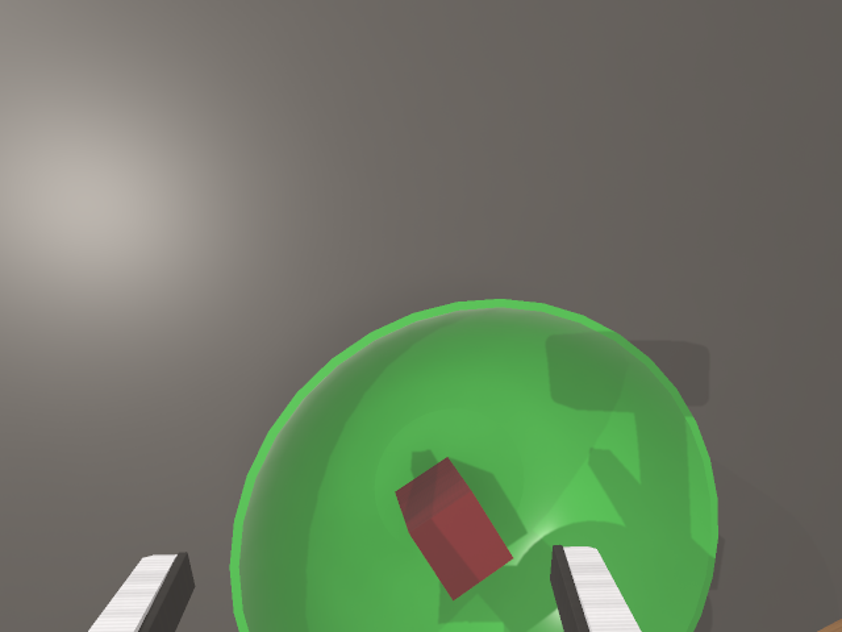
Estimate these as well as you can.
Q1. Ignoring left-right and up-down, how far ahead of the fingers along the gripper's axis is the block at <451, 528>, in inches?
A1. 3.8 inches.

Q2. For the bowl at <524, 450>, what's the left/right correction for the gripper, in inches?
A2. Right 2.4 inches.

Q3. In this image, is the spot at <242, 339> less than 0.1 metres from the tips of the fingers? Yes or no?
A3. No.

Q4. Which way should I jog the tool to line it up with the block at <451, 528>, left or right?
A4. Right.

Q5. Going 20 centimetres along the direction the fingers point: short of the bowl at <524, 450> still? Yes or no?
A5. No.

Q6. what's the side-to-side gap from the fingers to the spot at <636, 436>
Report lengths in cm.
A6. Right 10.3 centimetres.

